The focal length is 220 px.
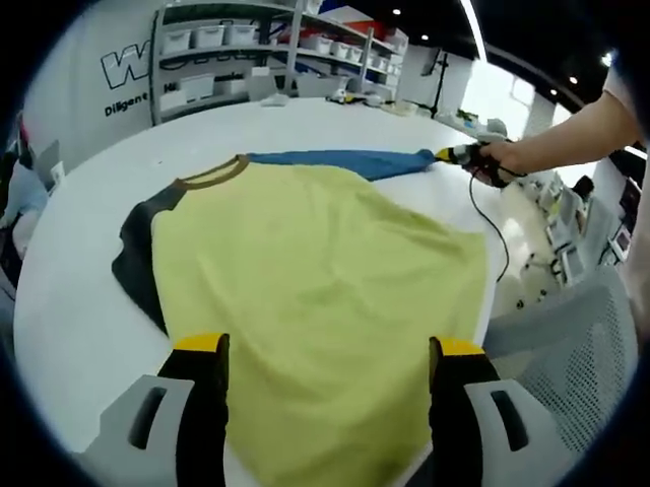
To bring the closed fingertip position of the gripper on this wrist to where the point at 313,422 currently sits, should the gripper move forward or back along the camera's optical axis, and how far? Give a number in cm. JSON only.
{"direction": "back", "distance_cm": 2.0}

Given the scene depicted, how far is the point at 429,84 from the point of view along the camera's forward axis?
3.815 m

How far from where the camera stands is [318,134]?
1.673 feet

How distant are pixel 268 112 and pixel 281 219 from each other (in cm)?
69.7

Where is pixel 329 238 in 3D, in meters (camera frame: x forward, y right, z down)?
(0.231, 0.000, -0.004)

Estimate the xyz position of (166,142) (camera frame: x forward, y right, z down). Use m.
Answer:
(0.434, -0.467, -0.288)

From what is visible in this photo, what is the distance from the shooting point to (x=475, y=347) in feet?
0.272

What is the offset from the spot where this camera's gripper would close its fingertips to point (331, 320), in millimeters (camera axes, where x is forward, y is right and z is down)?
(39, 4, 11)

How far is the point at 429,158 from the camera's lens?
468 millimetres

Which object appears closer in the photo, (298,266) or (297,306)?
(297,306)

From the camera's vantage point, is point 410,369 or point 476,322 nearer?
point 410,369

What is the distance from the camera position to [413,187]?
35.7 centimetres

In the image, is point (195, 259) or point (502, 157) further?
point (502, 157)

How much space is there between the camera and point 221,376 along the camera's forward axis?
2.87 inches

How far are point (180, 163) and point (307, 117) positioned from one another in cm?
49.6

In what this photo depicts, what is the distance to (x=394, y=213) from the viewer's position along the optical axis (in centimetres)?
26.7

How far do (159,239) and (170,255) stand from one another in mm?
33

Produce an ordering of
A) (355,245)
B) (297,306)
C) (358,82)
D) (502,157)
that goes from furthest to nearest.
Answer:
(358,82) → (502,157) → (355,245) → (297,306)

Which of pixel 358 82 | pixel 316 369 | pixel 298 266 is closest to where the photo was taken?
pixel 316 369

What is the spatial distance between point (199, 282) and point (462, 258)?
0.960 ft

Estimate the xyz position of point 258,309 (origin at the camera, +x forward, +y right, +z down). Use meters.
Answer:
(0.161, -0.057, 0.054)

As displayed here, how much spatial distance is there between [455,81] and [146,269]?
243.15 inches

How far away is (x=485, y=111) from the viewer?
3432 millimetres

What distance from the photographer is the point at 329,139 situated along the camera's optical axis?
488 millimetres

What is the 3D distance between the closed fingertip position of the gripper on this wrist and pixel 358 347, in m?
0.045

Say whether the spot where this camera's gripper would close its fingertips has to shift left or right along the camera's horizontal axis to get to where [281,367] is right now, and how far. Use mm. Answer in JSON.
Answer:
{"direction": "left", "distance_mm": 31}

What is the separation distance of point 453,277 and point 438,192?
0.214 m
